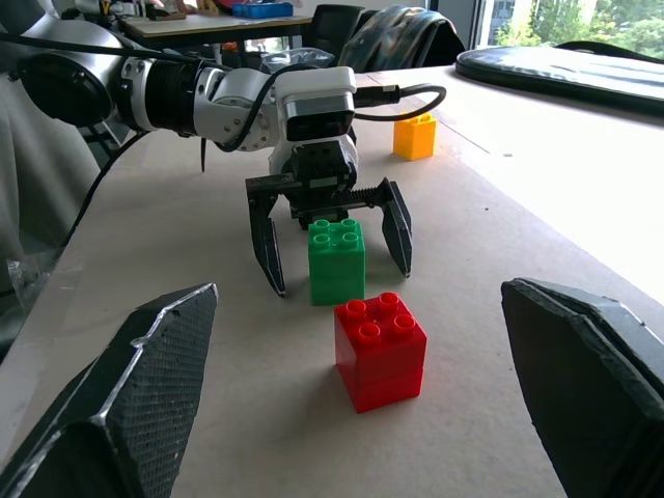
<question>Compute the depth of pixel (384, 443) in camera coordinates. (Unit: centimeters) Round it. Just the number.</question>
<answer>17</answer>
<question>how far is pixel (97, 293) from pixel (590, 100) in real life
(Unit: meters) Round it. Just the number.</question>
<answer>0.64</answer>
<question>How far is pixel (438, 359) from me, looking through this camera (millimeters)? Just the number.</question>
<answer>202</answer>
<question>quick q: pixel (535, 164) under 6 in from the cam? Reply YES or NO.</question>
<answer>NO.</answer>
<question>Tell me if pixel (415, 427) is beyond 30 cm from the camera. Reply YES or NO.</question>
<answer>NO.</answer>
